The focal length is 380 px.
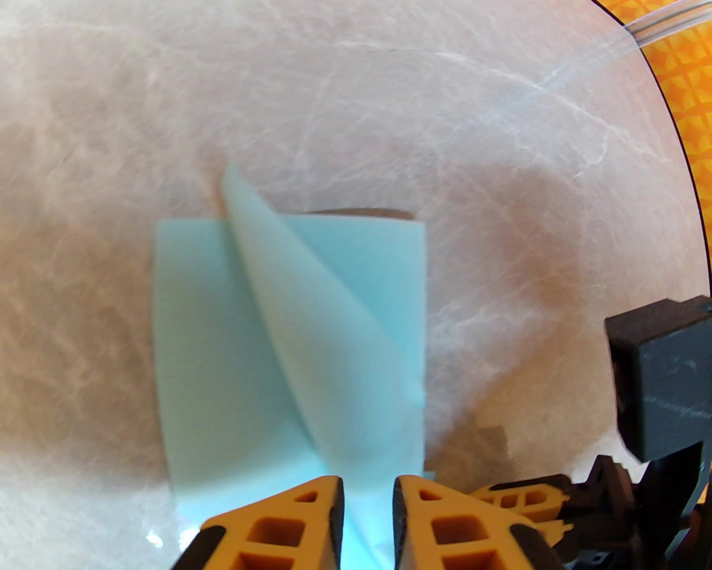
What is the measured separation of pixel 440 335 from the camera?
149 millimetres

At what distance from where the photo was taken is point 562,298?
18.0 cm

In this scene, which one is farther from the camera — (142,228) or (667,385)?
(142,228)

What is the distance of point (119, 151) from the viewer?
0.106 metres

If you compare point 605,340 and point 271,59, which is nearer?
point 271,59

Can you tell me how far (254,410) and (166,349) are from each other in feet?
0.121

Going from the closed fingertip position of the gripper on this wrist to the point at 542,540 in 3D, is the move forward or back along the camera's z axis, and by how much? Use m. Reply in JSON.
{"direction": "back", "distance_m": 0.038}

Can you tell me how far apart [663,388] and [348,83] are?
0.536ft

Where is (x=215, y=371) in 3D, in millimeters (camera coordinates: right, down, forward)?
(-47, 24, 117)

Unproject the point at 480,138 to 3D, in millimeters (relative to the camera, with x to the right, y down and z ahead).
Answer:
(61, -78, 165)

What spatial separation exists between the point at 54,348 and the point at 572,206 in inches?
10.29

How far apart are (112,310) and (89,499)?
74 mm

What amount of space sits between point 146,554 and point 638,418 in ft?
0.590

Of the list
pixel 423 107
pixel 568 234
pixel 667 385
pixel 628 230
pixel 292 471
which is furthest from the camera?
pixel 628 230

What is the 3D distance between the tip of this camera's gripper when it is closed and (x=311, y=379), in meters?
0.040

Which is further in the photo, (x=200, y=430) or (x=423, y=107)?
(x=423, y=107)

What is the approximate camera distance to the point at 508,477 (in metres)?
0.162

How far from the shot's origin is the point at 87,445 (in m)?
0.097

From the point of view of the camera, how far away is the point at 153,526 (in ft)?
0.336

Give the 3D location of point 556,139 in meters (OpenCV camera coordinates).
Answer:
(0.124, -0.098, 0.190)

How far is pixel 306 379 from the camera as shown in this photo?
0.126m

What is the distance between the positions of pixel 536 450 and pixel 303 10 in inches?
9.91

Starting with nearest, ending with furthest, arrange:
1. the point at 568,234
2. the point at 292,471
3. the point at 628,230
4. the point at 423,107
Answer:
1. the point at 292,471
2. the point at 423,107
3. the point at 568,234
4. the point at 628,230

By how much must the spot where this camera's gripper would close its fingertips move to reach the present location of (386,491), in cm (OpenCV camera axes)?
(1.7, 2.8, 3.7)

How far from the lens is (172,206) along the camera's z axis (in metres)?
0.114

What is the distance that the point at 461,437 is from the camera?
0.152 metres

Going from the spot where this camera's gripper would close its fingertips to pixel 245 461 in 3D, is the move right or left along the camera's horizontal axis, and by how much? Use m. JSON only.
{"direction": "left", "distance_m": 0.034}
